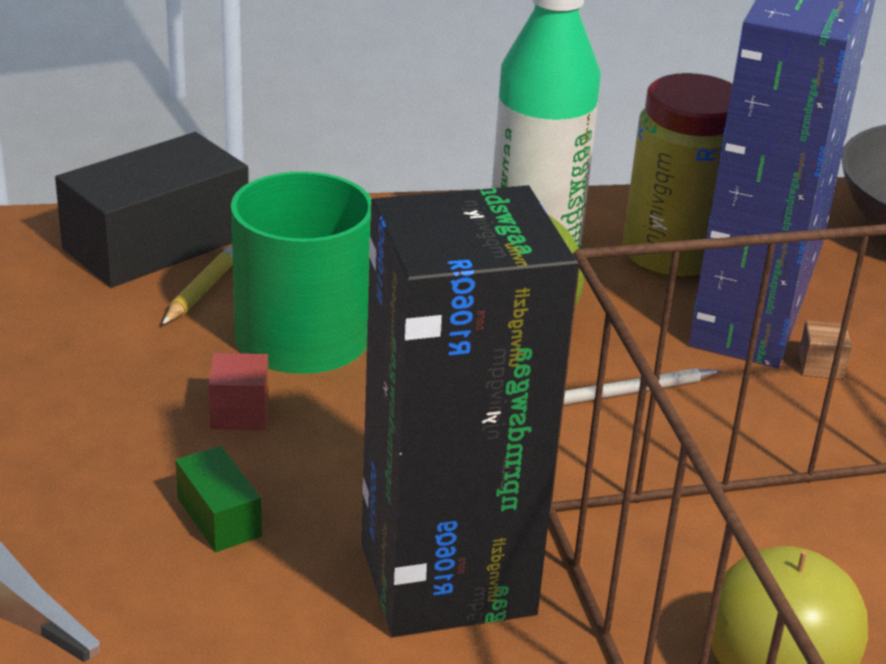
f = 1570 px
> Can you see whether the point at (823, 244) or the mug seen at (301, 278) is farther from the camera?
The point at (823, 244).
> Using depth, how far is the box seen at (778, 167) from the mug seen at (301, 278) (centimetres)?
Best guess: 26.5 cm.
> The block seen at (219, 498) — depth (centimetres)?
Estimated at 75.3 cm.
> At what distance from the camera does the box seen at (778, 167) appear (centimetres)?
Looks like 84.7 cm.
